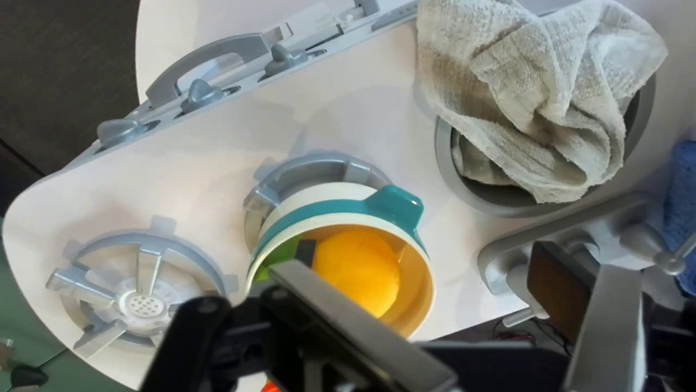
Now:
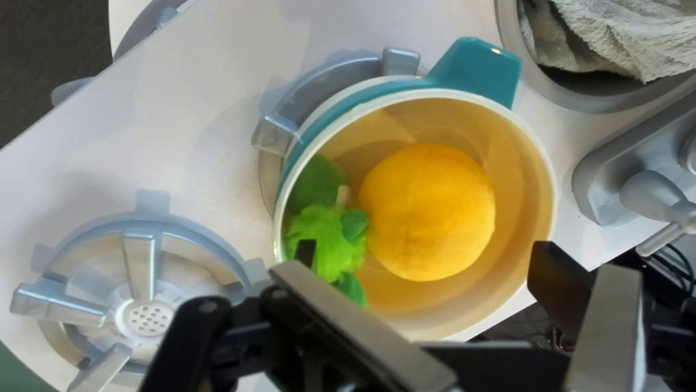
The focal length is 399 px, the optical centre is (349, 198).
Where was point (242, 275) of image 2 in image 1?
[220, 285]
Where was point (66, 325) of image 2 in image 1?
[81, 301]
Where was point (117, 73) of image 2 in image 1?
[156, 138]
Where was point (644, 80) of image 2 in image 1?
[537, 201]
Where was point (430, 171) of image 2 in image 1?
[358, 257]
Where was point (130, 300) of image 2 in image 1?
[133, 290]
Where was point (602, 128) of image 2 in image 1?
[503, 227]
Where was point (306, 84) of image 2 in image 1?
[290, 169]
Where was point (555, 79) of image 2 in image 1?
[473, 190]
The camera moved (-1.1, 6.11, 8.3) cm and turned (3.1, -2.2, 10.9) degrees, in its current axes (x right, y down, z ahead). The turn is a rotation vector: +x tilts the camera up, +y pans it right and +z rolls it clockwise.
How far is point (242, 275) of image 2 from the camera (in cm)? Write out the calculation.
Match in image 1: (220, 285)
Lens distortion: small
With the camera's turn undone = (220, 285) rotated by (-3.1, 2.2, -10.9) degrees = (256, 328)
Parallax in y = 328 - 275 = 53 px
Pixels from centre = 328 - 198 = 130 px
Depth = (focal length * move down - pixels from centre * move ahead) / parallax = (399 * 6.11 - 130 * 8.3) / 53 = (2437.89 - 1079) / 53 = 1358.89 / 53 = 25.6 cm
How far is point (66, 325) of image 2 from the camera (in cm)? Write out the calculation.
Match in image 1: (81, 301)
Lens distortion: small
With the camera's turn undone = (81, 301) rotated by (-3.1, 2.2, -10.9) degrees = (124, 369)
Parallax in x = 124 - 66 = 58 px
Pixels from centre = 124 - 349 = -225 px
Depth = (focal length * move right - pixels from centre * move ahead) / parallax = (399 * (-1.1) - (-225) * 8.3) / 58 = (-438.9 - (-1867.5)) / 58 = 1428.6 / 58 = 24.6 cm
